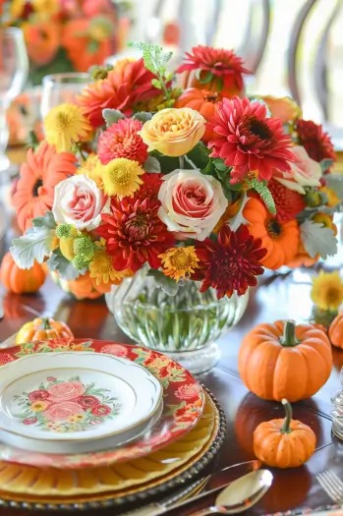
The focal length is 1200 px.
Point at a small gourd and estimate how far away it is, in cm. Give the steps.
Position in the image: (284, 441)
Edges: (254, 443), (315, 439)
Size in pixels = √((315 - 254)² + (443 - 439)²) = 61 px
Real size ≈ 6.0 cm
Distance = focal length × real size / size in pixels = 1200 × 6.0 / 61 = 118.0 cm
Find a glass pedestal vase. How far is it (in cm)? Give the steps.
Position in the image: (175, 318)
Edges: (106, 300), (224, 332)
Size in pixels = √((224 - 106)² + (332 - 300)²) = 122 px
Real size ≈ 14.0 cm
Distance = focal length × real size / size in pixels = 1200 × 14.0 / 122 = 137.7 cm
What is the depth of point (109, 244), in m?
1.24
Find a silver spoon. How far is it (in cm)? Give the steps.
Position in the image: (240, 493)
Edges: (190, 515), (272, 476)
Size in pixels = √((272 - 190)² + (515 - 476)²) = 91 px
Real size ≈ 8.5 cm
Distance = focal length × real size / size in pixels = 1200 × 8.5 / 91 = 112.1 cm
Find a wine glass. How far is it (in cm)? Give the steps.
Position in the image: (61, 89)
Edges: (40, 103), (87, 74)
Size in pixels = √((87 - 40)² + (103 - 74)²) = 55 px
Real size ≈ 8.4 cm
Distance = focal length × real size / size in pixels = 1200 × 8.4 / 55 = 183.3 cm
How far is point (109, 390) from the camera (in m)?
1.23
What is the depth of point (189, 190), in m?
1.25
